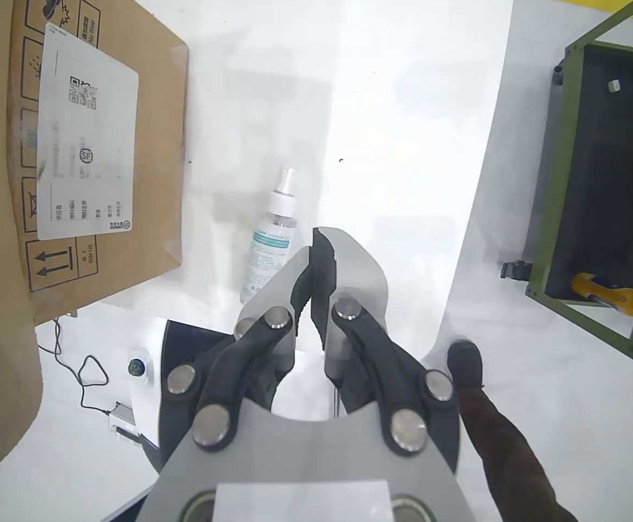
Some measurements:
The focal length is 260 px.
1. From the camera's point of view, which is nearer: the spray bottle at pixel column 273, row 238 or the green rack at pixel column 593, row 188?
The spray bottle
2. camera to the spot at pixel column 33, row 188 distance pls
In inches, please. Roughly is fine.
5 in
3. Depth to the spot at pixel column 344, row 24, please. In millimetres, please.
215 mm
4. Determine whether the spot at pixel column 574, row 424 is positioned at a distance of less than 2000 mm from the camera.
Yes
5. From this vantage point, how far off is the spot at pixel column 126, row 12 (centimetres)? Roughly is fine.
17 cm
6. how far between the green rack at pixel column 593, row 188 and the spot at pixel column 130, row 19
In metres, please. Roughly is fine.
1.01 m
